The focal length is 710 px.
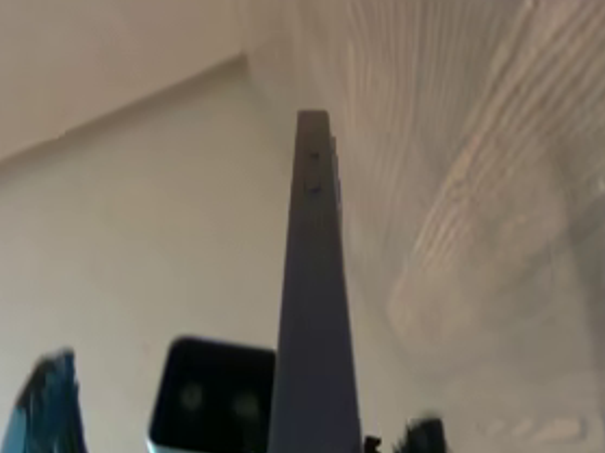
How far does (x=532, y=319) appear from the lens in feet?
1.31

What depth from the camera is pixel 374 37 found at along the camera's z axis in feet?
1.39

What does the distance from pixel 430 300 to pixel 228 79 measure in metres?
0.53

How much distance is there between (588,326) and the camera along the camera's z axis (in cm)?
33.0

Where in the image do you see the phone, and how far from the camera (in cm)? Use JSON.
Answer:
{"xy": [309, 341], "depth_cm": 8.9}

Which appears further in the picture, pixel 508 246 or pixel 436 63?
pixel 508 246

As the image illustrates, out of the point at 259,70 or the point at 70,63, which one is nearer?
the point at 70,63

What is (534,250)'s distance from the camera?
0.35 metres

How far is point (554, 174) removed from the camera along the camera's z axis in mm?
294

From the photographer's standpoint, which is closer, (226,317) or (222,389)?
(222,389)

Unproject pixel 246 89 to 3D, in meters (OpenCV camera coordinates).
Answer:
(-0.078, -0.191, 1.003)

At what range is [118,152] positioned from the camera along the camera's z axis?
3.238 ft

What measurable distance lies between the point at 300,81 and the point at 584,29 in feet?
1.55

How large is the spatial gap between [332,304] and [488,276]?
14.04 inches

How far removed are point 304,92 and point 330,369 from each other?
0.63 metres

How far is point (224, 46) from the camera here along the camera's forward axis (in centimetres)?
89.3

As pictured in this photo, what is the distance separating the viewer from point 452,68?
1.115 feet

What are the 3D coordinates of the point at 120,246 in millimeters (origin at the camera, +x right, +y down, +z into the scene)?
(-242, 27, 952)
